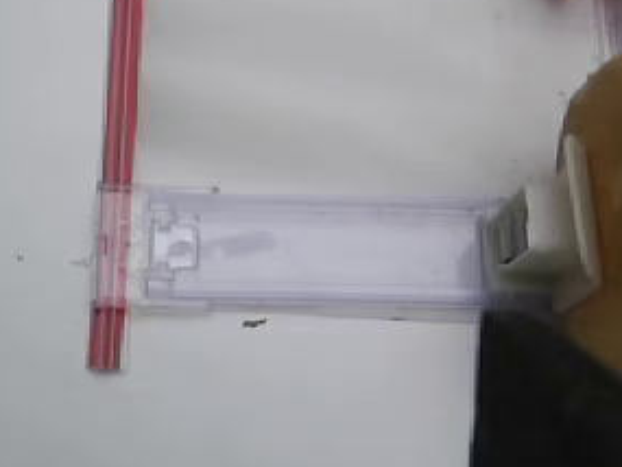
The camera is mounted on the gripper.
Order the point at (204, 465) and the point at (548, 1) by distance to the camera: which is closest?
The point at (204, 465)
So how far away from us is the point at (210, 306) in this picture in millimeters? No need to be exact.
328mm
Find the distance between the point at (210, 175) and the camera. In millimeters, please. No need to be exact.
339mm
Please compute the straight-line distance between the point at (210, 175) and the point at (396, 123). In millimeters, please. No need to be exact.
63mm
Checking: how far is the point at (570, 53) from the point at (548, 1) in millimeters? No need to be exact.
20mm
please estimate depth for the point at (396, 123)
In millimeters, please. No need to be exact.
350mm
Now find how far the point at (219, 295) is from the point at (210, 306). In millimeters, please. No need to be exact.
4mm
